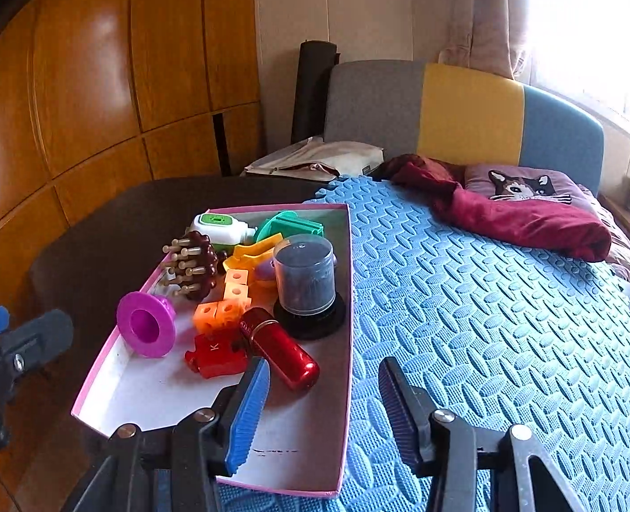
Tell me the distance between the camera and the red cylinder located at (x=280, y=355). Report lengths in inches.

6.5

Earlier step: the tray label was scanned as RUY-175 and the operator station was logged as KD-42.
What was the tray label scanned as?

The tray label was scanned as RUY-175.

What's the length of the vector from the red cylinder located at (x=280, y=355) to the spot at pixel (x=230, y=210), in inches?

9.4

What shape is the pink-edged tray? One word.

Rectangular

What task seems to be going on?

A gripper seems to be picking up or sorting small objects in a box on a bed.

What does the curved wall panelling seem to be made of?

It seems to be made of polished wood.

